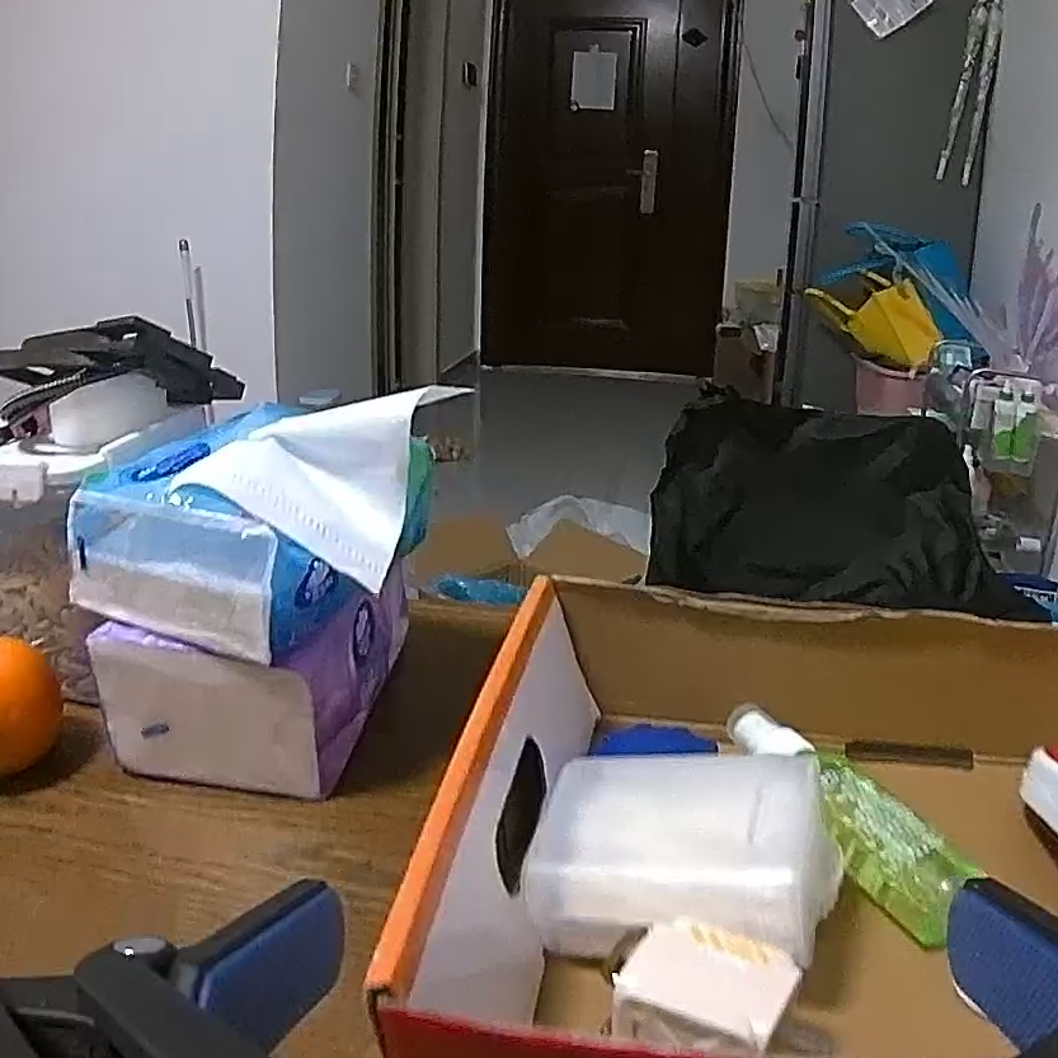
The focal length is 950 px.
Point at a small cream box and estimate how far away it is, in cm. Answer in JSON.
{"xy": [709, 981], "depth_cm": 23.1}
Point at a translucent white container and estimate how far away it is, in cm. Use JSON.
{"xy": [678, 855], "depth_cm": 26.4}
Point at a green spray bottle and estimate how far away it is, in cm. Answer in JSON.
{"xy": [877, 824], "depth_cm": 31.0}
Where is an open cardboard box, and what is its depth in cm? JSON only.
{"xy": [469, 786], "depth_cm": 25.2}
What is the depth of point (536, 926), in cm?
27.2
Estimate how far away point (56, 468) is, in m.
0.331
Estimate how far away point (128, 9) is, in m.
1.882
